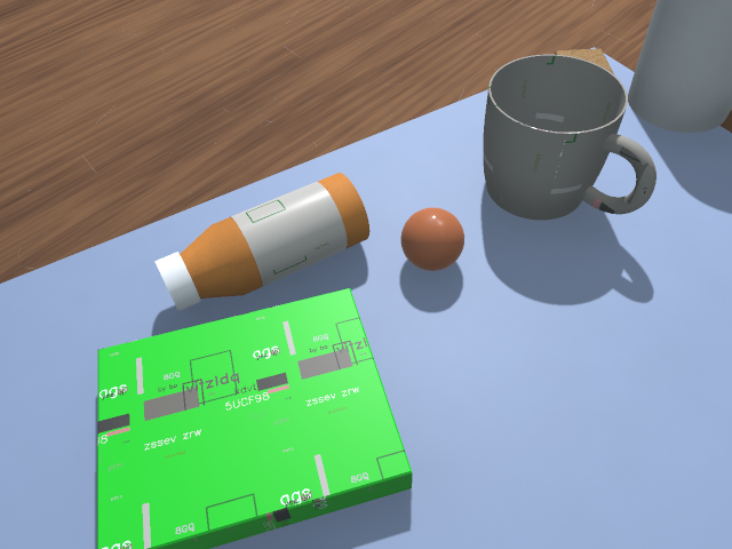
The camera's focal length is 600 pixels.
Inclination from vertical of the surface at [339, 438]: 90°
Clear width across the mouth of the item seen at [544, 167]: 74 mm
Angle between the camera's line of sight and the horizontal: 51°
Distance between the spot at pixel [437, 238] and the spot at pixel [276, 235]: 87 mm
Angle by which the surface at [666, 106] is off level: 88°
